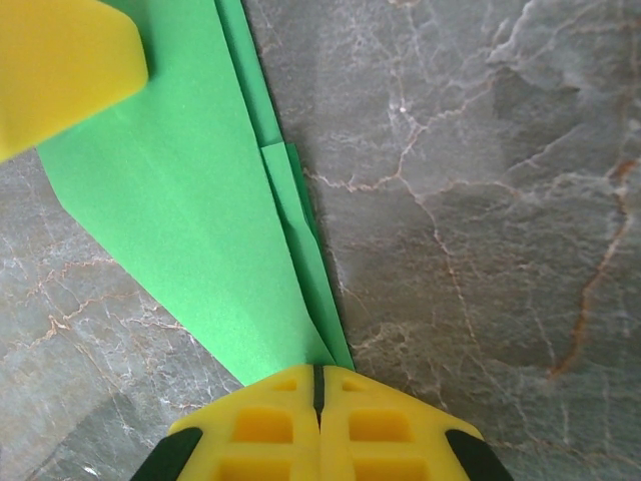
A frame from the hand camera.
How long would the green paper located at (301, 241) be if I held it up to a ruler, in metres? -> 0.050m or so.
